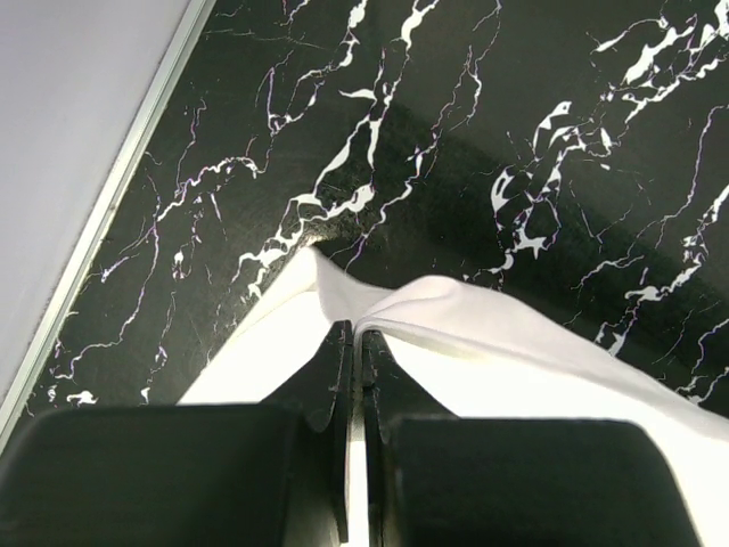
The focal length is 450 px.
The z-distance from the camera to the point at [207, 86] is 284 mm.
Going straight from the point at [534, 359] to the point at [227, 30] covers 283 mm.
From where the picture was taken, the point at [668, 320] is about 284 mm away.
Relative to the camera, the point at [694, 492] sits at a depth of 290 mm.
